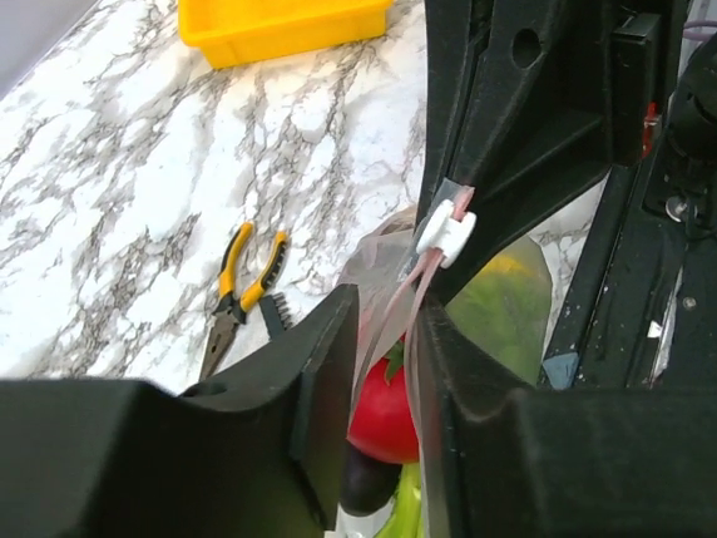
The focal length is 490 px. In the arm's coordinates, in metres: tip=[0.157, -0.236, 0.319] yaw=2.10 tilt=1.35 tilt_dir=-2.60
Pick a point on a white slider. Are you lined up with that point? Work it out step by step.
White slider: pixel (448, 236)
Going straight down, the gripper lands at: (385, 312)
Offset right in the image: about 0.019 m
Offset up in the image: about 0.015 m
Image right, in the arm's axes = (cos(yaw), sin(yaw)) = (cos(2.10), sin(2.10)) = (-0.505, 0.863)
Image up, in the arm's axes = (-sin(yaw), cos(yaw)) = (-0.863, -0.505)
Move = offset right * image right + offset up * image up = 0.019 * (-0.505, 0.863) + 0.015 * (-0.863, -0.505) = (-0.023, 0.009) m
New position = tip + move = (0.157, -0.236) + (-0.023, 0.009) = (0.134, -0.227) m
Length of the move = sqrt((-0.023)^2 + 0.009^2) = 0.025 m
Lined up (within 0.02 m)? 0.025 >= 0.02, so no
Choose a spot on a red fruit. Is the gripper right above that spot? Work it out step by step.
Red fruit: pixel (382, 418)
Going straight down, the gripper lands at: (385, 312)
Offset right in the image: about -0.010 m
Offset up in the image: about -0.019 m
Image right, in the arm's axes = (cos(yaw), sin(yaw)) = (cos(2.10), sin(2.10)) = (-0.505, 0.863)
Image up, in the arm's axes = (-sin(yaw), cos(yaw)) = (-0.863, -0.505)
Move = offset right * image right + offset up * image up = -0.010 * (-0.505, 0.863) + (-0.019) * (-0.863, -0.505) = (0.021, 0.001) m
New position = tip + move = (0.157, -0.236) + (0.021, 0.001) = (0.178, -0.235) m
Length of the move = sqrt(0.021^2 + 0.001^2) = 0.021 m
Lined up (within 0.02 m)? 0.021 >= 0.02, so no
